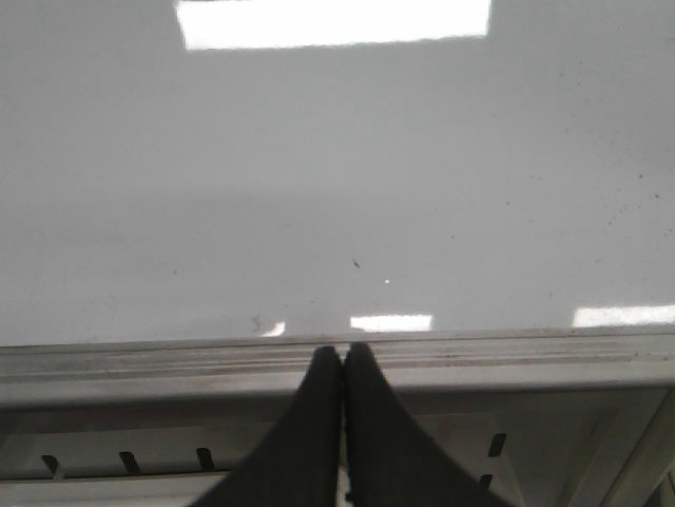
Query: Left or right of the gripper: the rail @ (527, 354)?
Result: Right
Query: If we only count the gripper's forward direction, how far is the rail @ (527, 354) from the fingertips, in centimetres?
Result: Around 5.1 centimetres
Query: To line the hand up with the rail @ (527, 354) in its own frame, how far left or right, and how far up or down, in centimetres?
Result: Right by 6.3 centimetres and down by 2.5 centimetres
